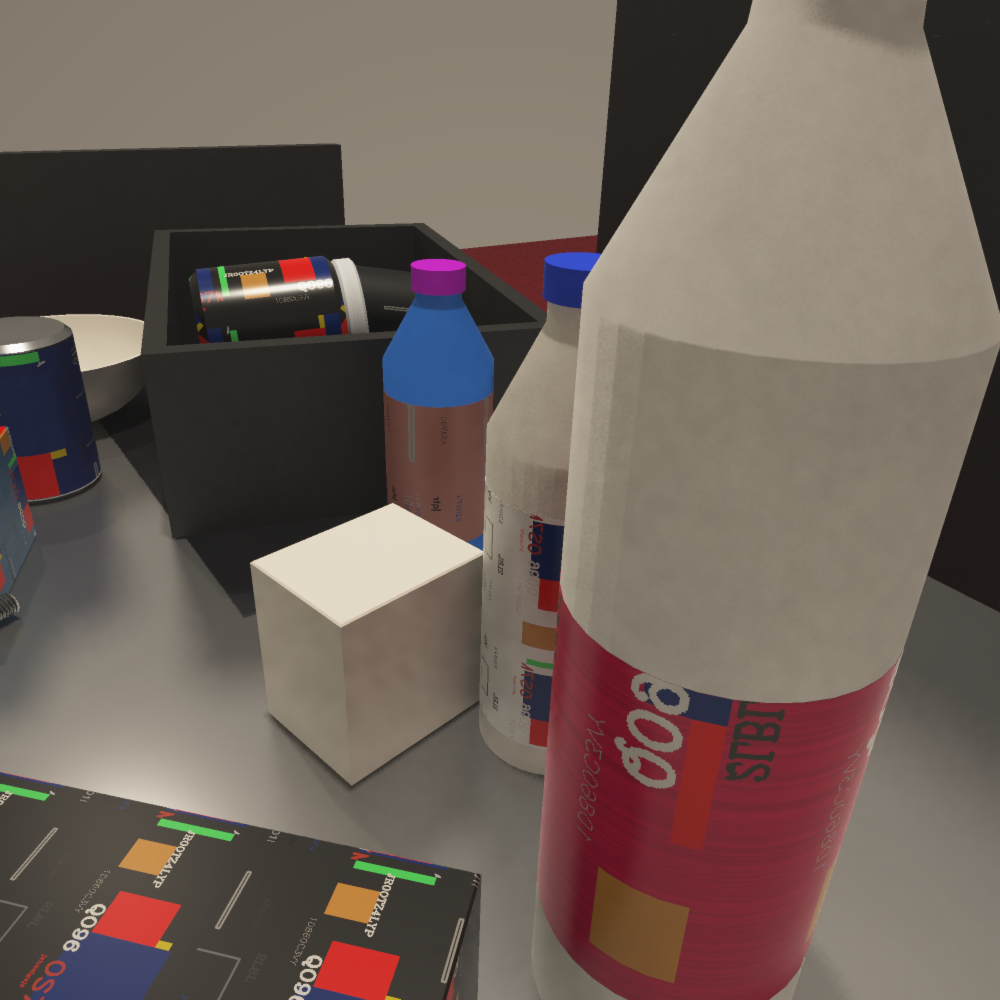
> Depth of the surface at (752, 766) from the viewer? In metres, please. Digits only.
0.193
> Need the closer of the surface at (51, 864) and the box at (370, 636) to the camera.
surface at (51, 864)
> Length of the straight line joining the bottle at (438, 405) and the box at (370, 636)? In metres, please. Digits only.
0.167
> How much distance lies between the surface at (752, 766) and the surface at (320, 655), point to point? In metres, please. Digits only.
0.197
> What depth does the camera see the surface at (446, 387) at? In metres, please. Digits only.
0.459
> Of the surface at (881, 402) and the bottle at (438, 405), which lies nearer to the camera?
surface at (881, 402)
